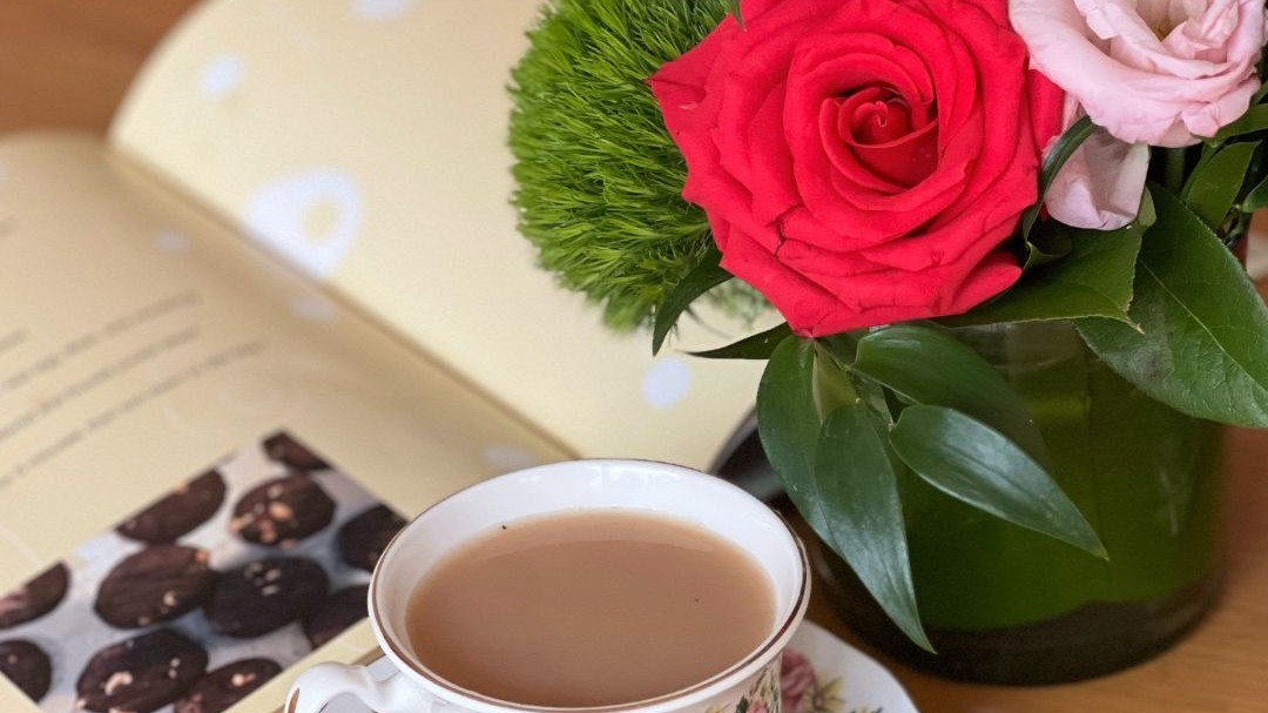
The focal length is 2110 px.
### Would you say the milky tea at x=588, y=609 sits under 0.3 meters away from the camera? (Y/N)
N

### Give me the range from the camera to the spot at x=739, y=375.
Roughly 58.9 centimeters.

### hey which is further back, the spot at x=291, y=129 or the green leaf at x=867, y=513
The spot at x=291, y=129 lies farther out.

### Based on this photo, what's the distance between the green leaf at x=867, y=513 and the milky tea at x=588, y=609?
That's roughly 7.0 centimeters.

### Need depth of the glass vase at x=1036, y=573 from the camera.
The glass vase at x=1036, y=573 sits about 50.9 centimeters away.

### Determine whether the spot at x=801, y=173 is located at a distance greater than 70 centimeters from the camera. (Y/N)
N

